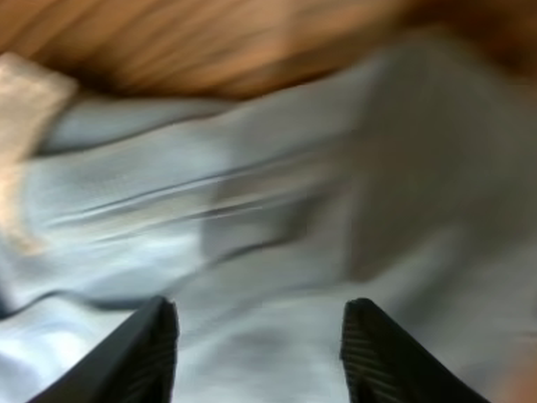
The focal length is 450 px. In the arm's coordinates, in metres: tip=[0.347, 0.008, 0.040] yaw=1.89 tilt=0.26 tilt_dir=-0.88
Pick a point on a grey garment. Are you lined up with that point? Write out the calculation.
Grey garment: pixel (368, 184)
Going straight down, the gripper lands at: (288, 223)
Error right in the picture ≈ 0.020 m
Error up in the picture ≈ 0.012 m
Picture right, in the arm's axes = (cos(yaw), sin(yaw)) = (cos(1.89), sin(1.89)) = (-0.314, 0.949)
Picture up, in the arm's axes = (-sin(yaw), cos(yaw)) = (-0.949, -0.314)
Move = error right × picture right + error up × picture up = 0.020 × (-0.314, 0.949) + 0.012 × (-0.949, -0.314) = (-0.018, 0.015) m
Goal = tip + move = (0.347, 0.008) + (-0.018, 0.015) = (0.329, 0.023) m
Length of the move = √((-0.018)² + 0.015²) = 0.023 m
Lined up (within 0.02 m)? 0.023 ≥ 0.02, so no
